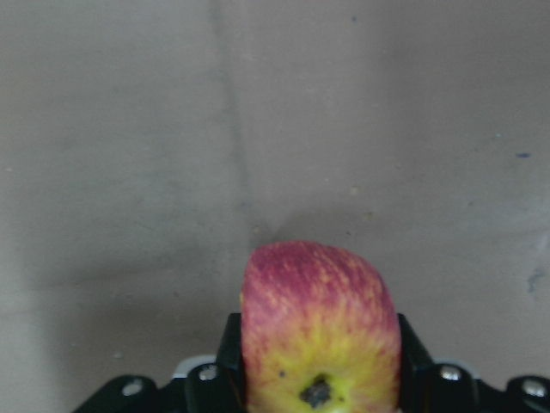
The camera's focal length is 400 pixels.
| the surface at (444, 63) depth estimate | 18.4cm |
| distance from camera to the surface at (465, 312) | 19.7cm |
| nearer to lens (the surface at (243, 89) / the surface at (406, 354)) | The surface at (406, 354) |
